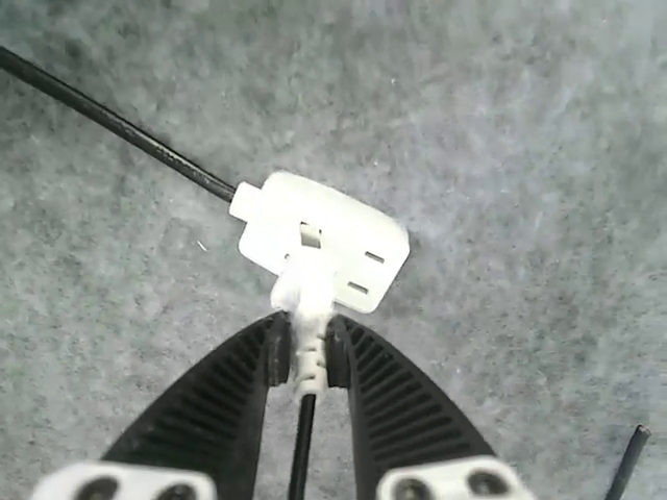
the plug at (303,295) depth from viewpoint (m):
0.129
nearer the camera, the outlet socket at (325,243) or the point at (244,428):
point at (244,428)
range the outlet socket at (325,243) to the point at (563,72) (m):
0.081
